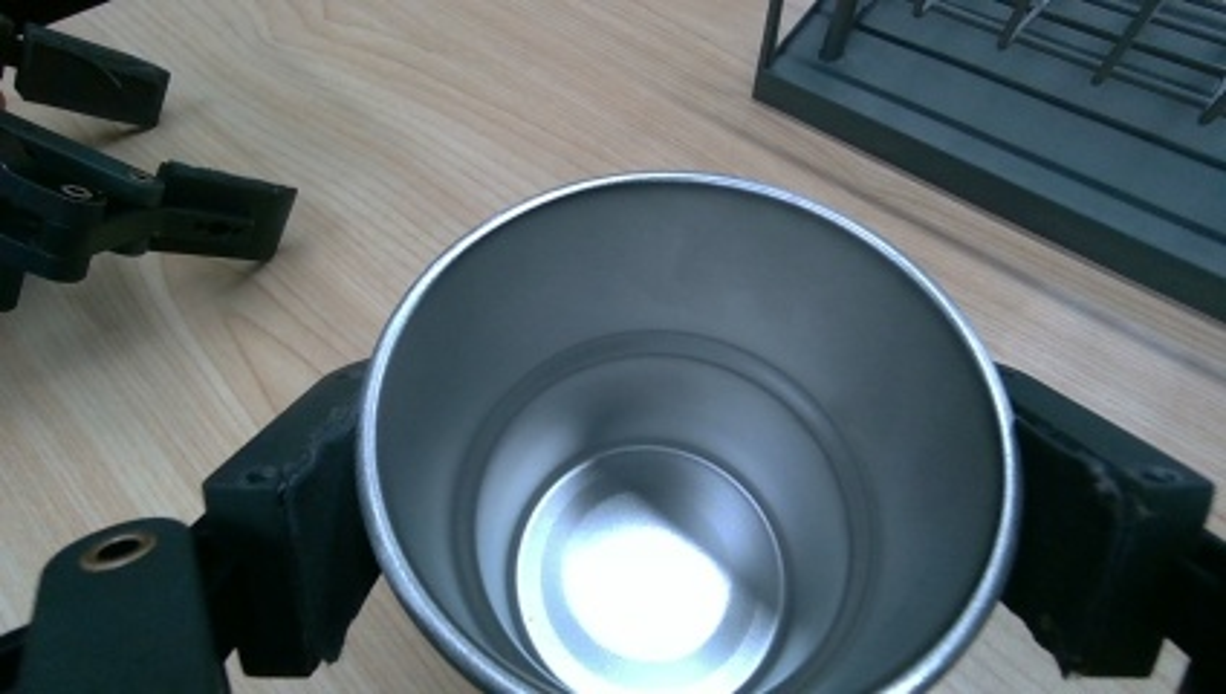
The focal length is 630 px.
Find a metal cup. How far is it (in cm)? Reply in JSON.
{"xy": [686, 472], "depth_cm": 12.9}
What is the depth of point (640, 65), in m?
0.260
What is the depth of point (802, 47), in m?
0.235
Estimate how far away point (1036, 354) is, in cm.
17.8
